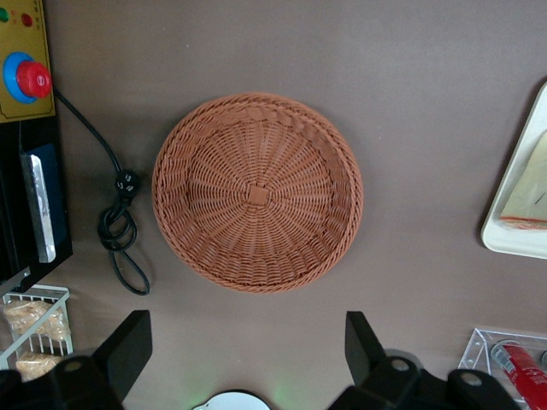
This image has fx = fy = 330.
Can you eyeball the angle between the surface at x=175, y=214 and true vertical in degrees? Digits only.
33
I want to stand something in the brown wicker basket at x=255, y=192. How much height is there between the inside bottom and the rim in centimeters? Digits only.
4.2
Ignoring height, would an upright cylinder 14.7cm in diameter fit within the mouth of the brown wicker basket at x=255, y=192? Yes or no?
Yes.
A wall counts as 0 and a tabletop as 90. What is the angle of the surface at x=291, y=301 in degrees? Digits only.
90
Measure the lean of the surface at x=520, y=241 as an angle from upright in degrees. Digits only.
89
